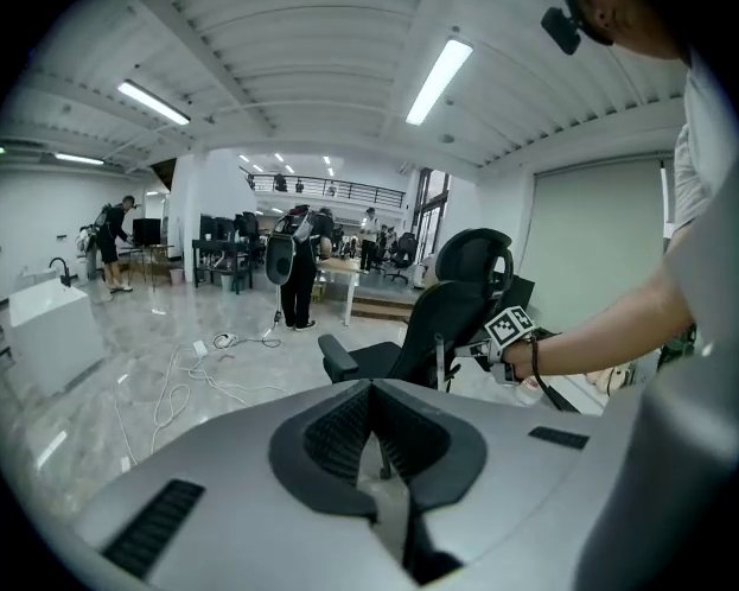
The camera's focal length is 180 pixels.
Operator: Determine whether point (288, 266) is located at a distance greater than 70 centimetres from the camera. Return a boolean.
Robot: true
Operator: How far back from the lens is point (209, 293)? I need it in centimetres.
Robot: It's about 250.3 centimetres away.
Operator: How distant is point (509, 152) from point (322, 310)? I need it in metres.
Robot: About 3.891 metres.
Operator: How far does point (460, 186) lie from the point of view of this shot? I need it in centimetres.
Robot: 344.3 centimetres or so.
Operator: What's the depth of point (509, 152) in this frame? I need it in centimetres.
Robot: Close to 188.2 centimetres.
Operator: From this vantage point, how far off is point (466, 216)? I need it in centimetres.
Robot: The camera is 327.3 centimetres from point (466, 216).
